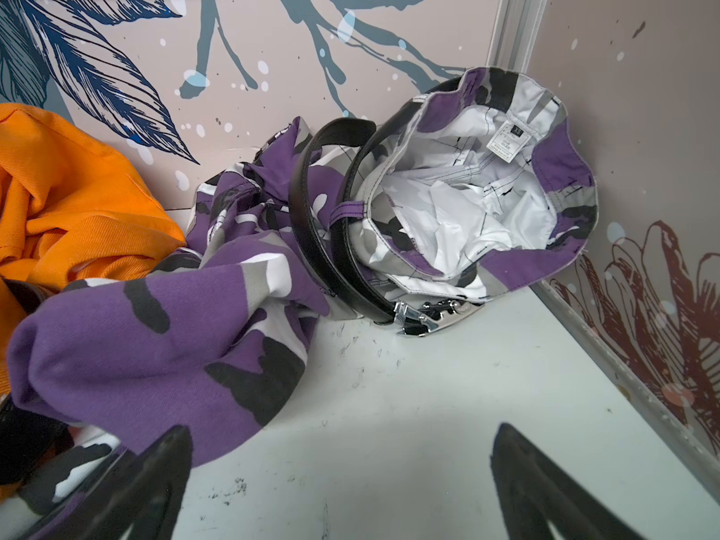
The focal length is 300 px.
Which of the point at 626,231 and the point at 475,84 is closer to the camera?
the point at 626,231

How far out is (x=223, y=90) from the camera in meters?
0.39

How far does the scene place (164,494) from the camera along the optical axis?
8.0 cm

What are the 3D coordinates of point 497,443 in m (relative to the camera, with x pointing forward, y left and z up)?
(0.097, -0.042, -0.050)

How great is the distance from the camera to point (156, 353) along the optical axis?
13.4 cm

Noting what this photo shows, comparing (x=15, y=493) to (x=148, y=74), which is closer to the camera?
(x=15, y=493)

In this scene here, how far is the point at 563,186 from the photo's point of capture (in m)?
0.33

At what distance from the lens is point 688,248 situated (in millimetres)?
240

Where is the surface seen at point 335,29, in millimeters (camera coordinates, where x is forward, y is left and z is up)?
(377, 32, 282)

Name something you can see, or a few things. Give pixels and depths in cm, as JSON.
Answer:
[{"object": "camouflage trousers", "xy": [155, 337], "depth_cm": 13.4}]

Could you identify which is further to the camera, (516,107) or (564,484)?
(516,107)

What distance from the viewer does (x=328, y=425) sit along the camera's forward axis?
19.5 cm

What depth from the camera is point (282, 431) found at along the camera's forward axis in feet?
0.62

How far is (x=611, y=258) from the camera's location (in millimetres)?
302

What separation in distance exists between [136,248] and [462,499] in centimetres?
28.5

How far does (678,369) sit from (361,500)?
27.4 centimetres

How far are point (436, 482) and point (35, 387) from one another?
19.8cm

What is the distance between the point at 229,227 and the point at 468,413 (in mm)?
218
